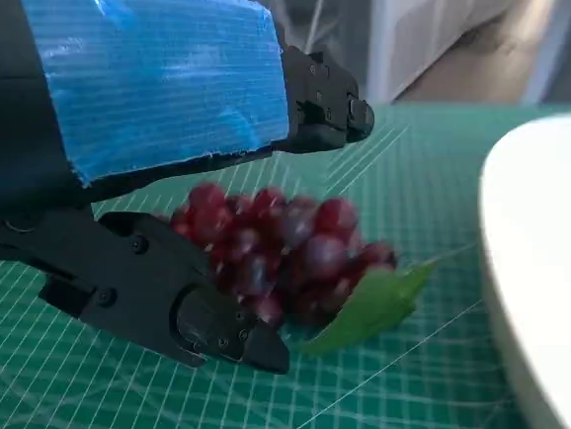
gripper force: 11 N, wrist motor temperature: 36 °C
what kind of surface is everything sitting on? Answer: it's a green mat with a grid of white lines, like a cutting mat.
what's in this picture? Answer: a black robot gripper with blue tape on it is reaching toward a bunch of red grapes with a green leaf, next to a round white object on a green gridded mat.
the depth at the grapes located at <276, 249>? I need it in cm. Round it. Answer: The grapes located at <276, 249> sits about 17 cm away.
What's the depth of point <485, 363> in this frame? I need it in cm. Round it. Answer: About 17 cm from the camera.
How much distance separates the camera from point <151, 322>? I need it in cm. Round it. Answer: Maybe 9 cm.
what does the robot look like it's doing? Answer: it looks like it's about to pick up the bunch of grapes.
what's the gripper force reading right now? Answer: the gripper force is 11 N.
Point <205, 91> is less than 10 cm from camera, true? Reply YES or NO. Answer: YES
